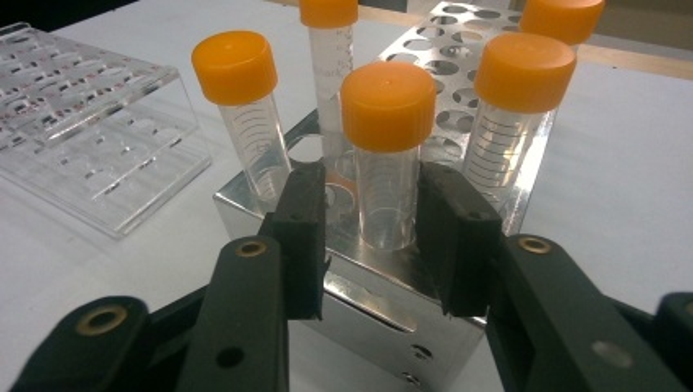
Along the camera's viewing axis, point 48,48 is 23.6cm out.
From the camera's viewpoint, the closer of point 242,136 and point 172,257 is point 242,136.
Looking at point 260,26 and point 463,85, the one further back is point 260,26.
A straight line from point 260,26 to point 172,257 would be 33.6cm long.
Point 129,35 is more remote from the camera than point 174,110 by 18.1cm.
